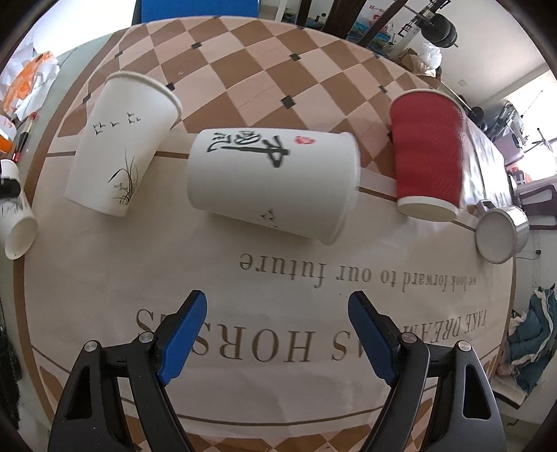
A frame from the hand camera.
How far do you reckon the grass-print cup seen at [122, 153] is from the calligraphy cup seen at [275, 184]?
Answer: 9.8 centimeters
Is the width of the calligraphy cup seen at [275, 184] above 3 centimeters?
Answer: Yes
Compute the depth of the red ribbed cup seen at [426, 153] in camera coordinates.
Answer: 13.7 centimeters
